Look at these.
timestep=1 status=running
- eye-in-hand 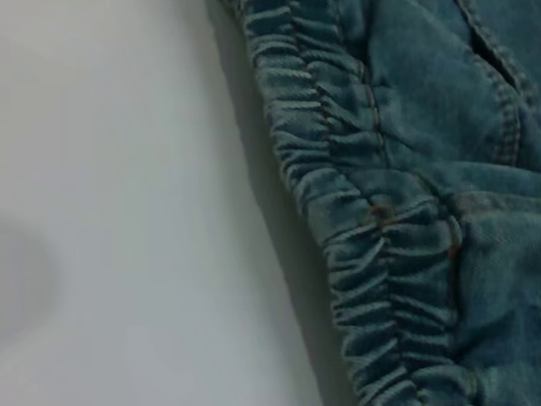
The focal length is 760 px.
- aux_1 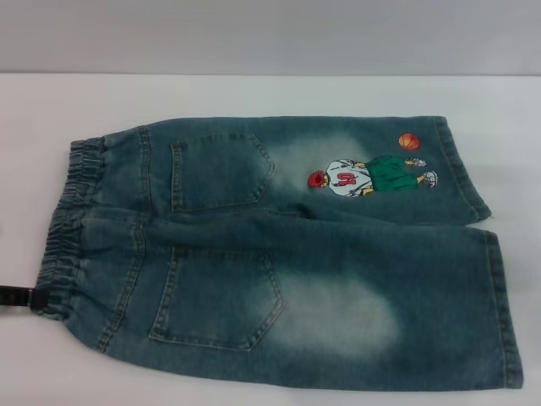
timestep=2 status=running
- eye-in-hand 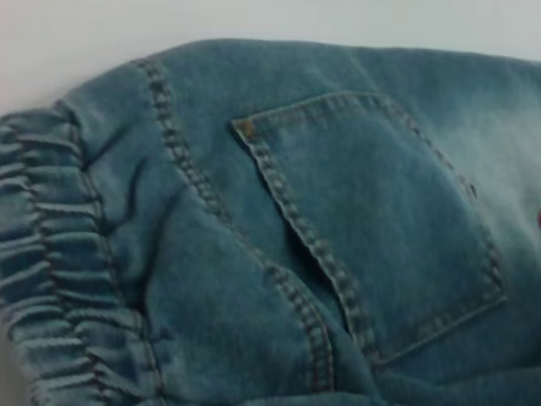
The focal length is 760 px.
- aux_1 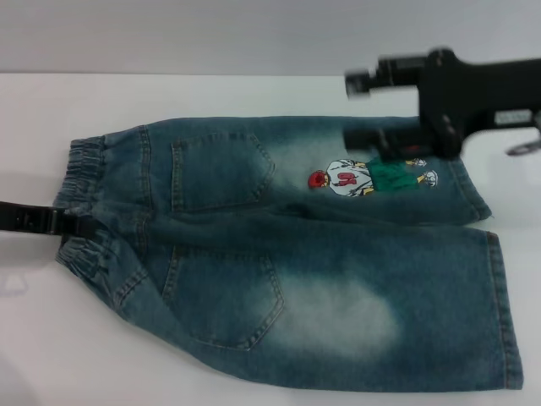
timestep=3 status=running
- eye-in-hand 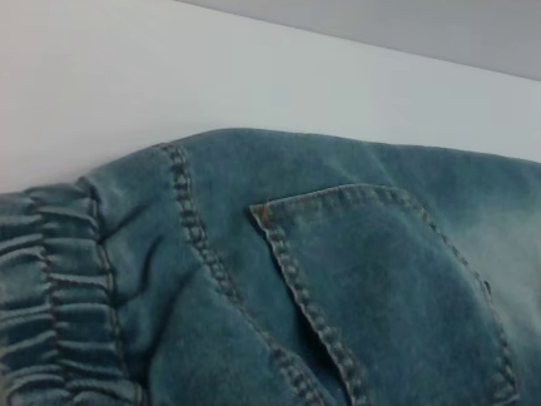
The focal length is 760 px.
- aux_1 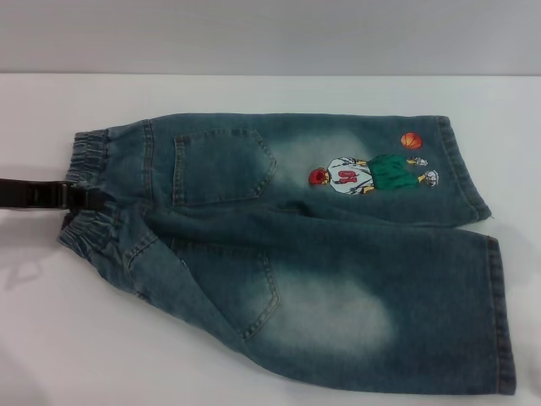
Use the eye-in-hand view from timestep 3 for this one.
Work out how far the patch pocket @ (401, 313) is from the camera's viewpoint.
~0.341 m

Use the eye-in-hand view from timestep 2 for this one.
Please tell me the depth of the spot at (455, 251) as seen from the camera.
~0.360 m

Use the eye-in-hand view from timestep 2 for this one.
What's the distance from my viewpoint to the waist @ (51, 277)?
~0.244 m

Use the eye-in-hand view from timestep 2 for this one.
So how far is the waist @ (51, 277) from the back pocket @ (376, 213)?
~0.154 m

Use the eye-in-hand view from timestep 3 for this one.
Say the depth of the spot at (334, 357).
~0.305 m

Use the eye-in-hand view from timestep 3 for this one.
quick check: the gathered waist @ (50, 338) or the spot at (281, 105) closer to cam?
the gathered waist @ (50, 338)

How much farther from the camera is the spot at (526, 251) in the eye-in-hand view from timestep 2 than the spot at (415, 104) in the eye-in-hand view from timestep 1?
0.097 m

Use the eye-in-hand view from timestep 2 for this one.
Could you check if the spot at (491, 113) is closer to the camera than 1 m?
yes

